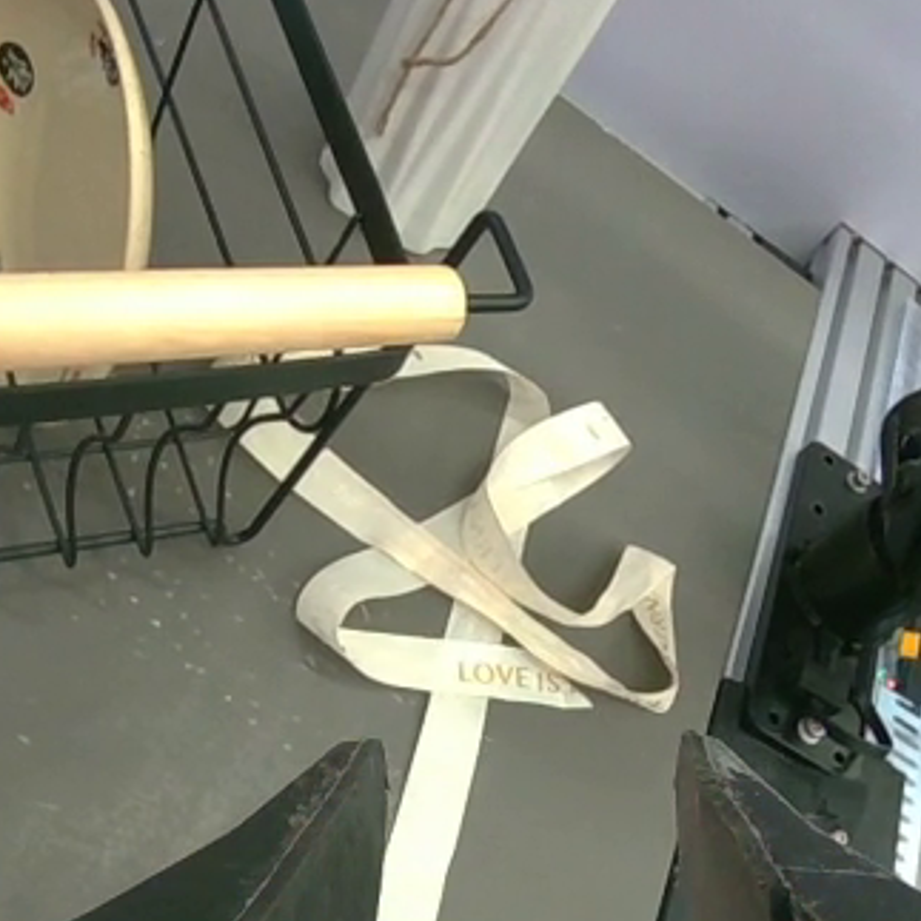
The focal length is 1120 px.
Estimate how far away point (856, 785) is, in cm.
54.2
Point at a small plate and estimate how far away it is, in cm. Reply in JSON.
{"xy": [52, 124], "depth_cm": 38.8}
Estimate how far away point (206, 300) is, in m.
0.233
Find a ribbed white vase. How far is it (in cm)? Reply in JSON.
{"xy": [443, 129], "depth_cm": 48.6}
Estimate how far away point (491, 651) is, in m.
0.477
